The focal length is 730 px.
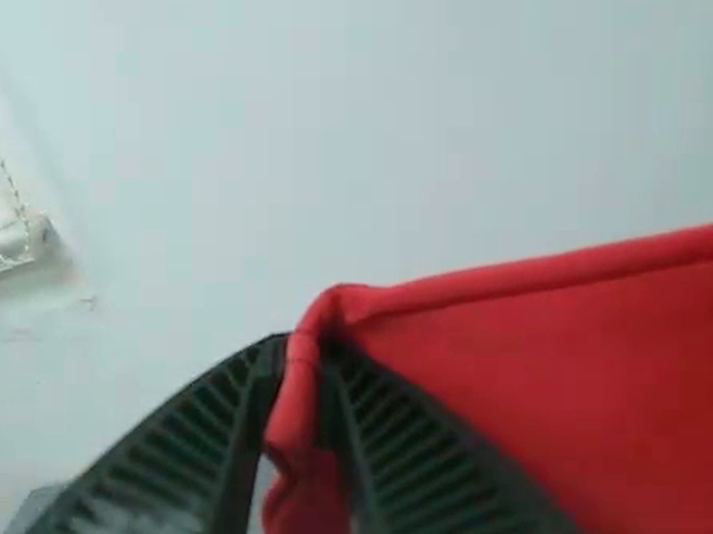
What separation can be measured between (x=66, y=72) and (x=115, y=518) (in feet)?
1.642

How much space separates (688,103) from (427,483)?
493 millimetres

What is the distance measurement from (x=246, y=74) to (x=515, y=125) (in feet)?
0.662

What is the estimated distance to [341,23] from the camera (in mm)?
500

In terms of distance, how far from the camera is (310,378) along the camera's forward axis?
0.124 m

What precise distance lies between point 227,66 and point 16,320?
0.959 ft

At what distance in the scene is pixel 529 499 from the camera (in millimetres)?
91

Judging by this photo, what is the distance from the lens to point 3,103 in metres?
0.531

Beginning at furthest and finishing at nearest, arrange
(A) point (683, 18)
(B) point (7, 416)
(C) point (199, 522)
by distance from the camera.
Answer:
(B) point (7, 416)
(A) point (683, 18)
(C) point (199, 522)

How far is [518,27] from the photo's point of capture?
49.1 centimetres

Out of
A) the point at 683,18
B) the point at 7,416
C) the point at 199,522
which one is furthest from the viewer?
the point at 7,416

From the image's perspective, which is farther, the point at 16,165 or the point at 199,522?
the point at 16,165

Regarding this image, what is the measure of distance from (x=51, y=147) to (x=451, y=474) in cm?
52.7

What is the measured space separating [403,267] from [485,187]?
9.3 centimetres

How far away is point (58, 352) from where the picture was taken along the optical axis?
2.083ft

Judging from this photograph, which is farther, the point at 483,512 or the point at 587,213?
the point at 587,213

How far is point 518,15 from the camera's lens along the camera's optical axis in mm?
485

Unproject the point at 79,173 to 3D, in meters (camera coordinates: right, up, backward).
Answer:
(-0.216, 0.073, -0.557)

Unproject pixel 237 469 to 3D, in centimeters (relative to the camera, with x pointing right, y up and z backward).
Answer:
(-1.7, -2.8, -10.3)

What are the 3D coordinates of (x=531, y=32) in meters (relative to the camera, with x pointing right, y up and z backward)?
(0.119, 0.159, -0.491)

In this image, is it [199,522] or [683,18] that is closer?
[199,522]

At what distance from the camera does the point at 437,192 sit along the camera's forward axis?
0.570 metres

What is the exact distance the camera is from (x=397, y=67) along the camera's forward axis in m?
0.514
